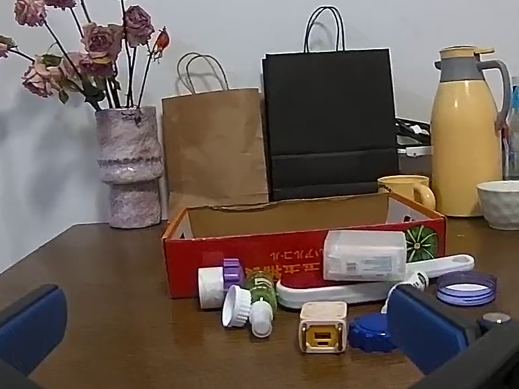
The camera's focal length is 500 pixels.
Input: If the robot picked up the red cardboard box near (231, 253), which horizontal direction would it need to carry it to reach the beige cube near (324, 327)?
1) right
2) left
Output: 1
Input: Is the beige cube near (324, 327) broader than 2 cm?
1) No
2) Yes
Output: 2
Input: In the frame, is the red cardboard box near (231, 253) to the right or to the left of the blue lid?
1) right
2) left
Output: 2
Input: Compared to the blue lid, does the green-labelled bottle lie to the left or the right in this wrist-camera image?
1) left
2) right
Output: 1
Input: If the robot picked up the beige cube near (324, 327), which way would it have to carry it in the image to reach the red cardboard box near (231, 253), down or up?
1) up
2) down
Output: 1
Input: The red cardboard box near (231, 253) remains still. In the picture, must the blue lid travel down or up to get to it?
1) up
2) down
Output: 1
